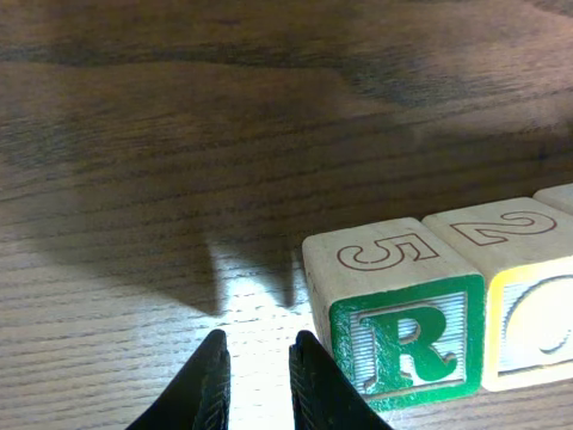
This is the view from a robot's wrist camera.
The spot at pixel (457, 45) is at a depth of 0.089 m.
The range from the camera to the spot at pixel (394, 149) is 0.095 m.
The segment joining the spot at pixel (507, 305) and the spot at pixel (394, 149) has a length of 0.041 m.
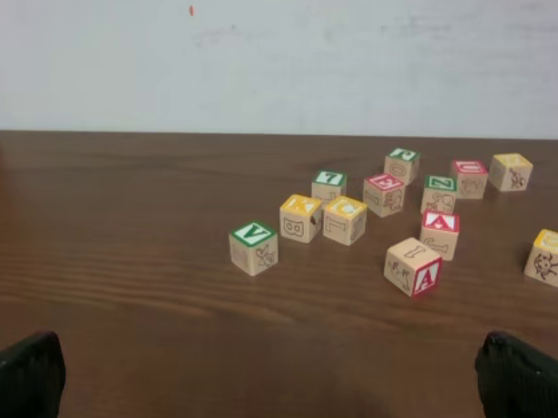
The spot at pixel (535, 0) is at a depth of 0.507 m.
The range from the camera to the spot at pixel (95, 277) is 0.366 m.
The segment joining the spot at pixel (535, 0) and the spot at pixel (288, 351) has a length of 0.495 m.
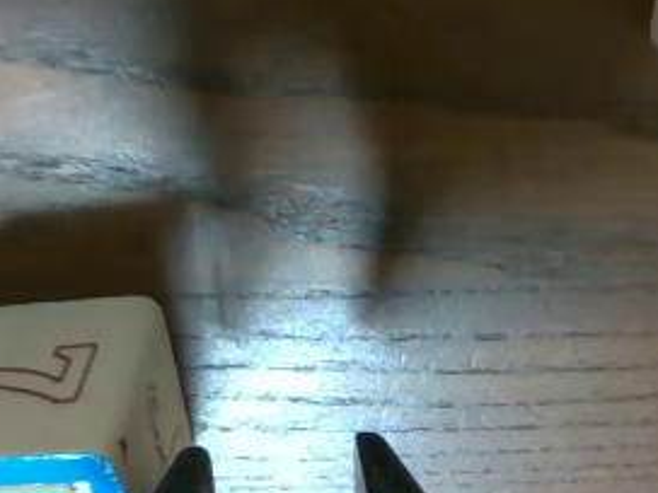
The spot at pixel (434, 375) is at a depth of 0.114 m.
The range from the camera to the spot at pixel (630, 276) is 0.107 m.
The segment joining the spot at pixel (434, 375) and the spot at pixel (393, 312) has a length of 0.012 m.
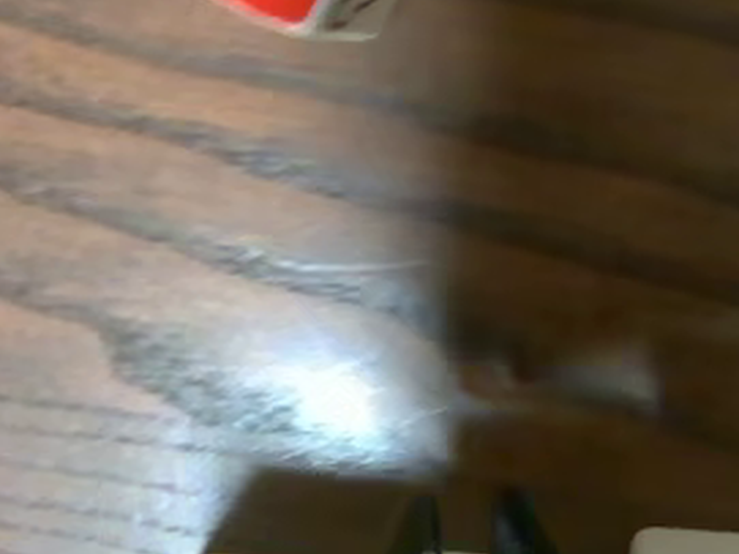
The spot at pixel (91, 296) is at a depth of 0.124 m.
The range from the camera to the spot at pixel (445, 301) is 0.114 m.
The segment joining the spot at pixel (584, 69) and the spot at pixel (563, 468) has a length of 0.051 m.
